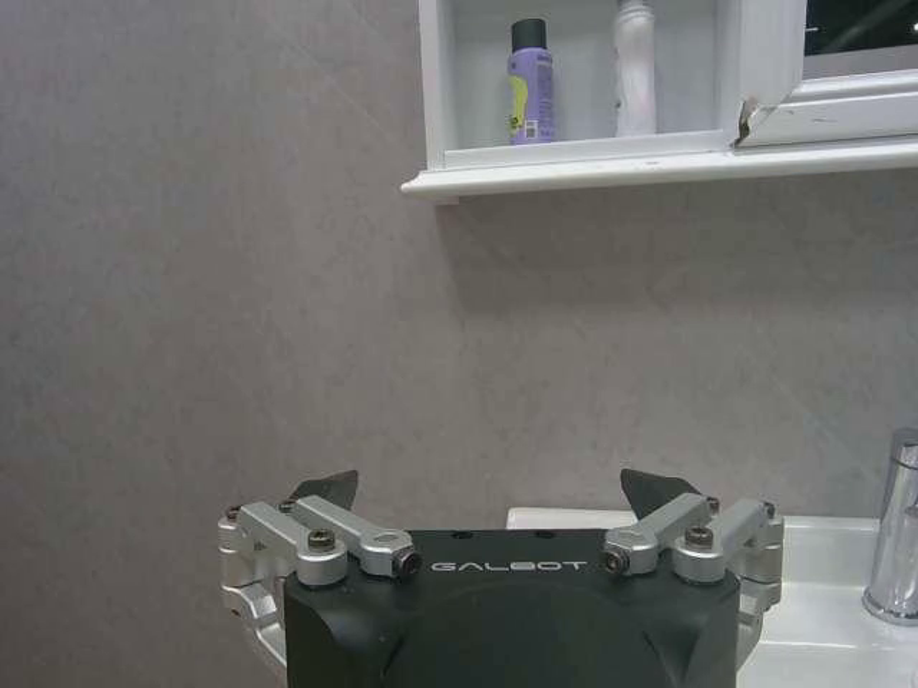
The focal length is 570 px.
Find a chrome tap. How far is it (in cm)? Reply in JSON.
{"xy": [897, 529], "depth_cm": 54.2}
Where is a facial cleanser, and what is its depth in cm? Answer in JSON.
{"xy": [636, 70], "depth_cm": 53.2}
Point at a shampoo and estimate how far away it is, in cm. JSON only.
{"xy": [530, 82], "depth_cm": 54.3}
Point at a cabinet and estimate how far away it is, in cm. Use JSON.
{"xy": [575, 169], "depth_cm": 49.9}
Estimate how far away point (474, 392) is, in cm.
68.4
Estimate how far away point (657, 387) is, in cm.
64.1
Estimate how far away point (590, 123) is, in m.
0.602
